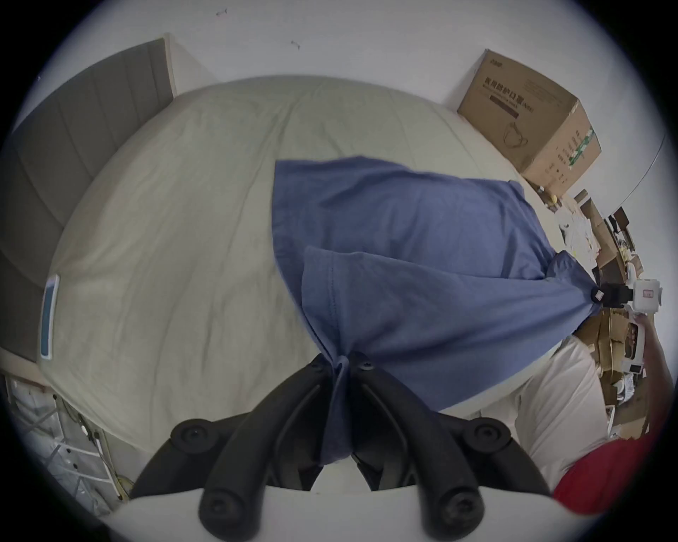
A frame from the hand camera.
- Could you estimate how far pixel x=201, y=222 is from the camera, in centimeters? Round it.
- 20 cm
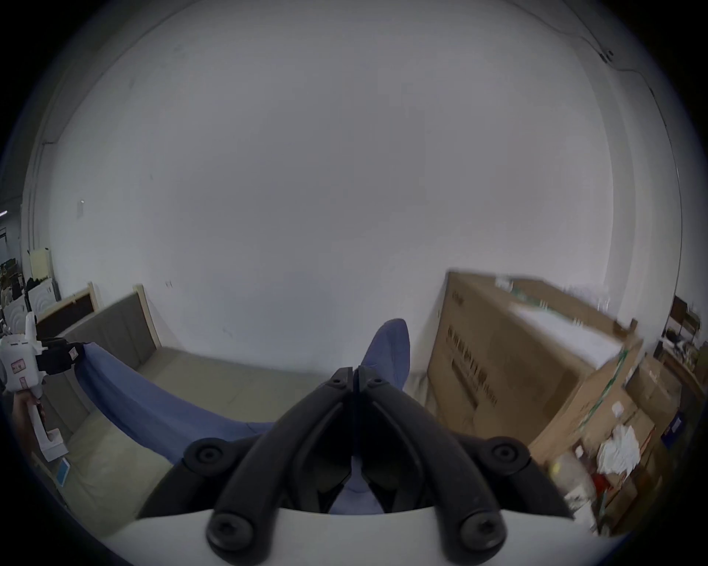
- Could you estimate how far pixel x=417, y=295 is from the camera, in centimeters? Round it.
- 79 cm
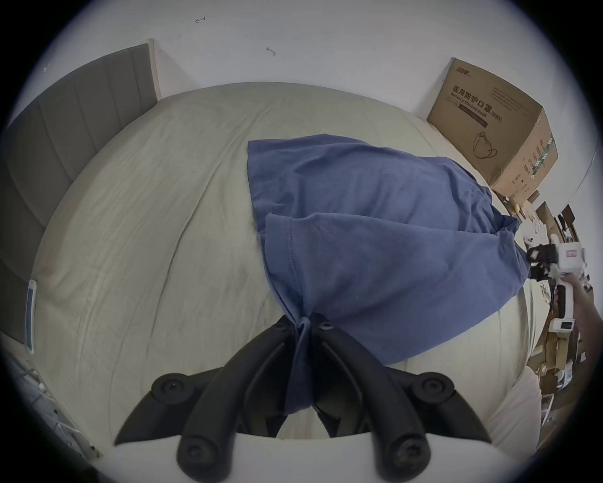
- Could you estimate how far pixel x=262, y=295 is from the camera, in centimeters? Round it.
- 14 cm
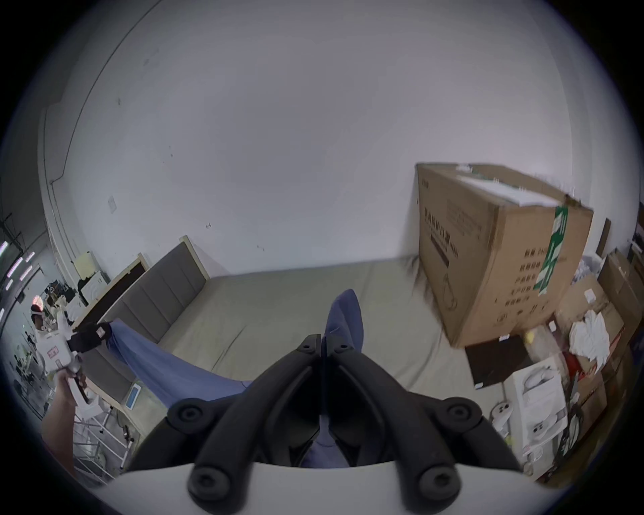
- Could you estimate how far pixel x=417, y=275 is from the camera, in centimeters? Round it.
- 87 cm
